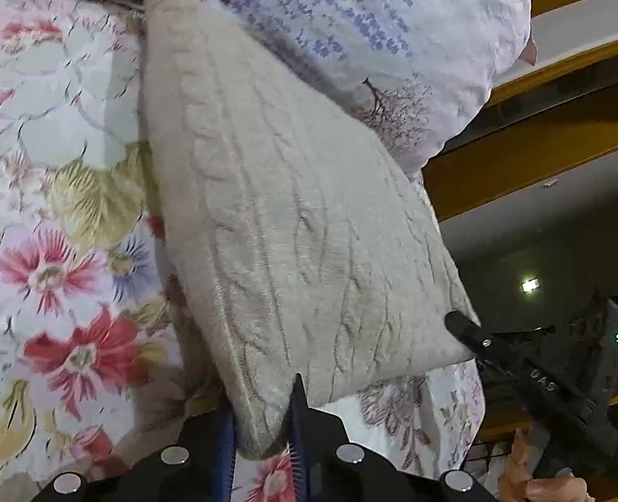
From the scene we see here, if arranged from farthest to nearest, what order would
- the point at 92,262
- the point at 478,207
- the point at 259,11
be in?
the point at 478,207 → the point at 259,11 → the point at 92,262

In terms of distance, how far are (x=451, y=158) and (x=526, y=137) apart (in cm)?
38.1

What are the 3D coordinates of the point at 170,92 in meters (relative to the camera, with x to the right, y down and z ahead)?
(-0.058, -0.072, 0.138)

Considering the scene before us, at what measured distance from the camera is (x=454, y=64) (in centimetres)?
31.5

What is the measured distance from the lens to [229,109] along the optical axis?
143 mm

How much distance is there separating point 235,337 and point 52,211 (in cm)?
8.1

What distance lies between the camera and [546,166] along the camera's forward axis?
4.152 ft

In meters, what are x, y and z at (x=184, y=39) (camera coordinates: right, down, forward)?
(-0.059, -0.112, 0.153)

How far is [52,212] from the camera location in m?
0.103

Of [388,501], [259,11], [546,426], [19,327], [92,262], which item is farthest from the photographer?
[259,11]

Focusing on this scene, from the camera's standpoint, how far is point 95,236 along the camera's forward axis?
0.116 metres

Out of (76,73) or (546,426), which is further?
(546,426)

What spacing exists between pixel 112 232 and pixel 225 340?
0.065 metres

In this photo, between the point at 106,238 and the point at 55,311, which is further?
the point at 106,238

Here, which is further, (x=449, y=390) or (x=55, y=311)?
(x=449, y=390)

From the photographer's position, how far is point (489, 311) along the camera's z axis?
316.6cm

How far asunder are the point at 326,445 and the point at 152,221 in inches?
4.42

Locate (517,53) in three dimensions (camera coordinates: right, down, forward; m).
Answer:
(0.284, -0.271, 0.360)

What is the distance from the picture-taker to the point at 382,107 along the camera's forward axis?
1.050 ft

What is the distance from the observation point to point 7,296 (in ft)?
0.265

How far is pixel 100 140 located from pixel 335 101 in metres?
0.217

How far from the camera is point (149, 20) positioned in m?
0.163

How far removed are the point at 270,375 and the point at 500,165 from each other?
63.27 inches
